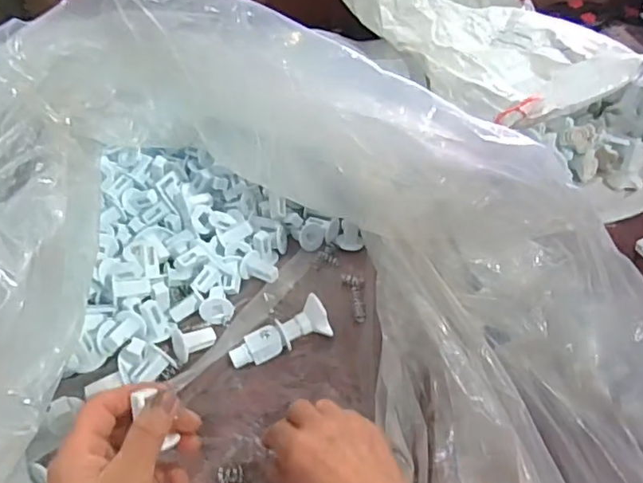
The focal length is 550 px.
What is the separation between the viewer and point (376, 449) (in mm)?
370

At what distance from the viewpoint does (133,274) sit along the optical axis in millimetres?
543

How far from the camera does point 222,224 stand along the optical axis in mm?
618

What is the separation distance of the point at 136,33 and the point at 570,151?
0.536 meters

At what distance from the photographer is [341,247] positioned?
63.4 centimetres

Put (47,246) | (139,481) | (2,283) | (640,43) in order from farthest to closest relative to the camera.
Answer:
(640,43) > (47,246) > (2,283) > (139,481)

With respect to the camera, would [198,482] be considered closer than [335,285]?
Yes

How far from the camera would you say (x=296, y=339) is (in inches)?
21.18

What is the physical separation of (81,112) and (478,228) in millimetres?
416

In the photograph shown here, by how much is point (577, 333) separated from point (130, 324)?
0.414 m

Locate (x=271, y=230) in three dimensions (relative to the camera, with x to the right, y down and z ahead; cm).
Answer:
(-5.6, -1.2, 61.9)

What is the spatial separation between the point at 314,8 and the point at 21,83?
2.044 feet

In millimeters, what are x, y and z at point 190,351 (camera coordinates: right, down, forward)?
(-120, 101, 514)

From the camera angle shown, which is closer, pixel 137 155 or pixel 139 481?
pixel 139 481

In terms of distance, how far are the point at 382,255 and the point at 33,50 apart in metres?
0.359

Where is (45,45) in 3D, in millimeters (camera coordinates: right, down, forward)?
(-242, -173, 494)

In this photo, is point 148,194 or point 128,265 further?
point 148,194

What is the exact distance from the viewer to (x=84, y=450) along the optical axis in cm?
32.2

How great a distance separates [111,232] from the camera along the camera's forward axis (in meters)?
0.601

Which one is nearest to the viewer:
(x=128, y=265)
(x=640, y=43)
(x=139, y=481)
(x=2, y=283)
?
(x=139, y=481)

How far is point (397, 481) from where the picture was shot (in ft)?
1.151

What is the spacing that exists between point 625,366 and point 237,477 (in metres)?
0.347

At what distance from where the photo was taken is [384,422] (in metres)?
0.466
